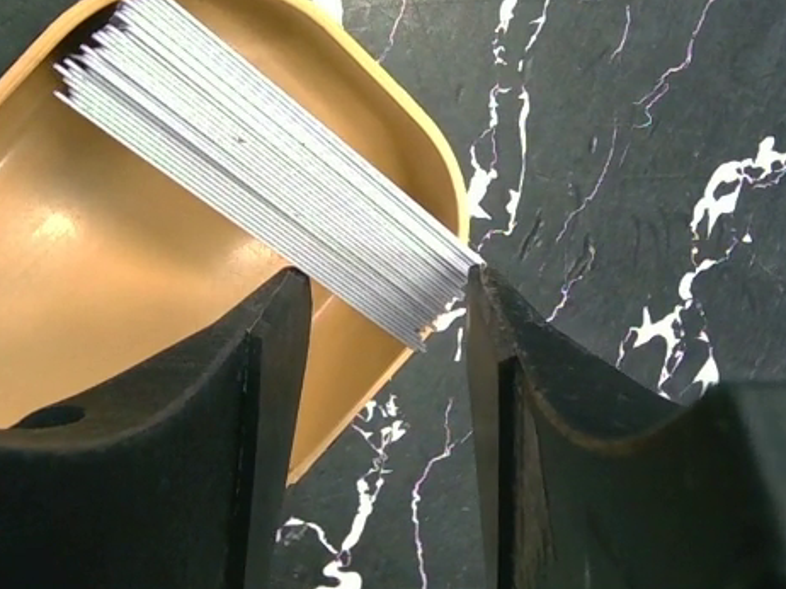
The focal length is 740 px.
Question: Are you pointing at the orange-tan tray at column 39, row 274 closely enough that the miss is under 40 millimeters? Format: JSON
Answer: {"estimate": false}

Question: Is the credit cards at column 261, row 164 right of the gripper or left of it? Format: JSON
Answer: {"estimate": "left"}

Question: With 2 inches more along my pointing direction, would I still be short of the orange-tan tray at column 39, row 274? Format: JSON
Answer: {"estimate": false}

